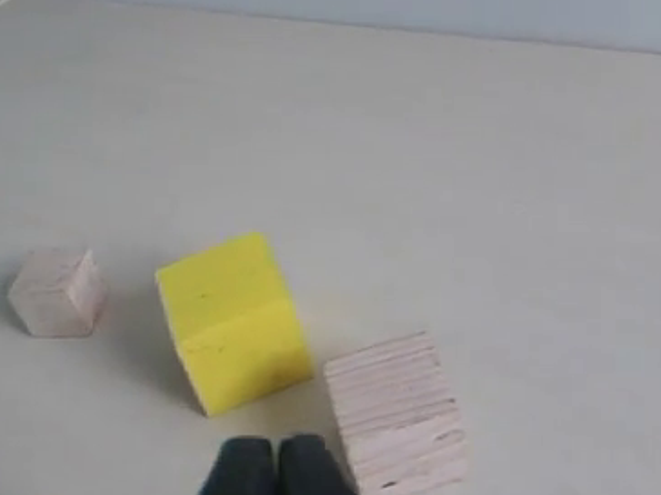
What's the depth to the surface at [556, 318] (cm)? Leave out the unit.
48.0
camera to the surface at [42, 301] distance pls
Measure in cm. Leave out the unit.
52.7
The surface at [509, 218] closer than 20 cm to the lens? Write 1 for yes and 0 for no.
0
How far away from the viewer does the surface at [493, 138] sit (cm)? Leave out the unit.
60.9
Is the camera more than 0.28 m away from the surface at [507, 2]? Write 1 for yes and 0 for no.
1
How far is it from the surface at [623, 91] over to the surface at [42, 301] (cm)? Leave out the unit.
40.3
